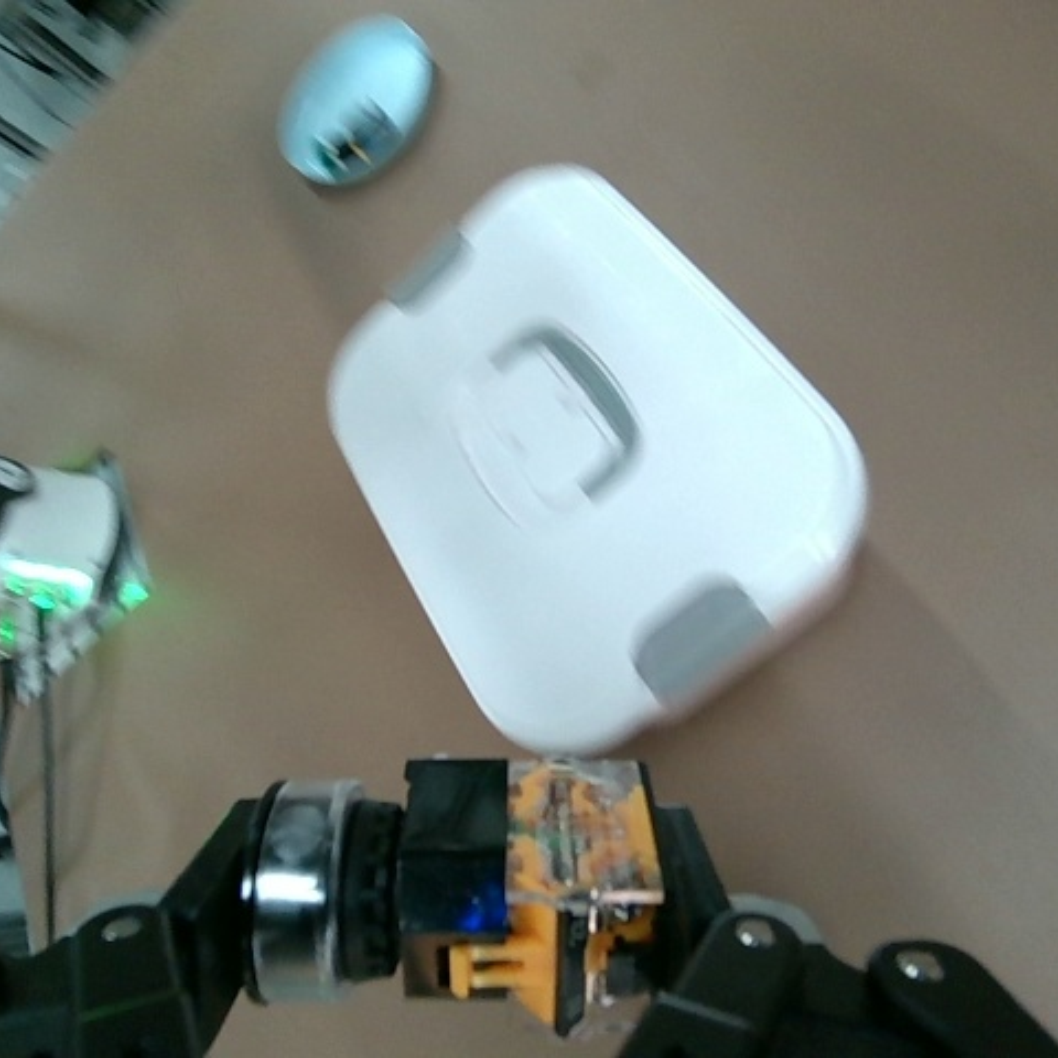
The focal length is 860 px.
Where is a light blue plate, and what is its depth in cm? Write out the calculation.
Pixel: (355, 104)
Edge pixels: (294, 166), (421, 40)
Span in pixels = √((421 - 294)² + (166 - 40)²) = 179 px
Real span ≈ 18.3 cm
Distance = focal length × real span / span in pixels = 860 × 18.3 / 179 = 87.9 cm
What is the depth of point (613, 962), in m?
0.125
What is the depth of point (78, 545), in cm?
87.1
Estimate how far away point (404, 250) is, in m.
0.814
